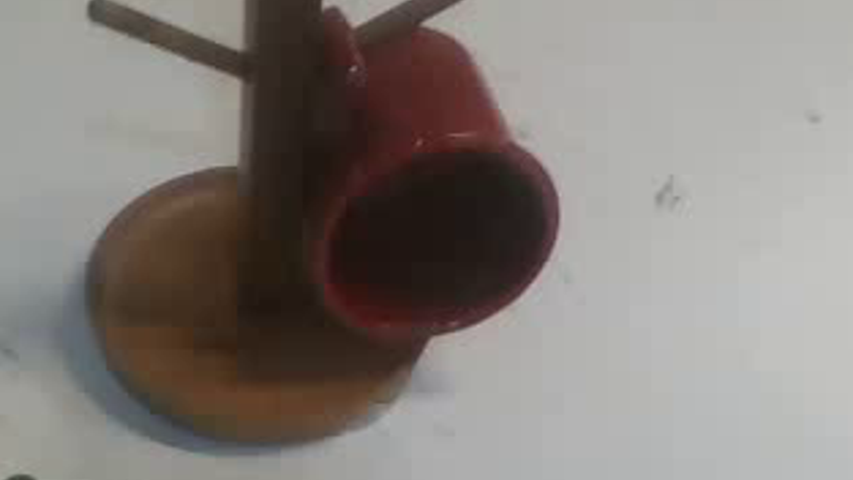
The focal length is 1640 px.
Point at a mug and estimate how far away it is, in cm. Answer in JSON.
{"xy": [431, 211], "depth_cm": 68.1}
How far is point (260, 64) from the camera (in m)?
0.591
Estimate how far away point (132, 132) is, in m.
0.774
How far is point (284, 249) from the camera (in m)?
0.668
